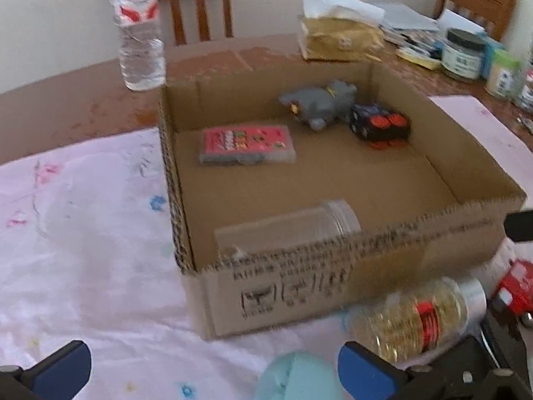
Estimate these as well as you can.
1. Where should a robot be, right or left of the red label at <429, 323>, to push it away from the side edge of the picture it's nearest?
Right.
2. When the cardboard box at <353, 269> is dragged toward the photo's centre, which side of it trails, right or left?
Right.
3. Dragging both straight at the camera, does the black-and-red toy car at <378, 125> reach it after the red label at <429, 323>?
Yes.
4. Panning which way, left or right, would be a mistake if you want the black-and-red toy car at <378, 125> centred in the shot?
Left.
